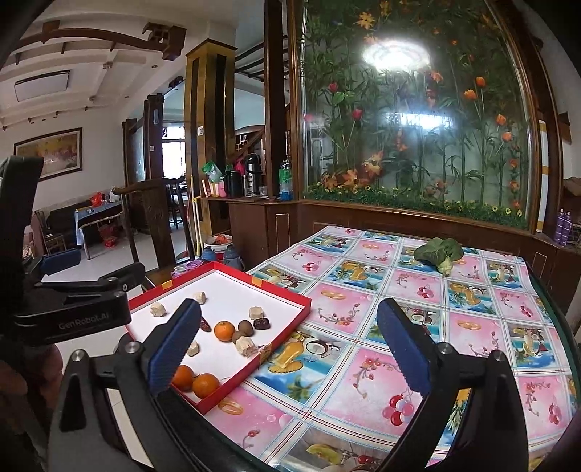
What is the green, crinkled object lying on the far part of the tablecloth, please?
It appears to be a leafy green vegetable.
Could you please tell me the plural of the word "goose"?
It's "geese".
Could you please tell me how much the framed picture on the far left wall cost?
Sorry, I can't tell from the photo.
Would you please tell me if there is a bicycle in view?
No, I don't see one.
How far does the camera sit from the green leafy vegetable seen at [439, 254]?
48 cm.
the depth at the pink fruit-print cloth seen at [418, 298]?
40 cm.
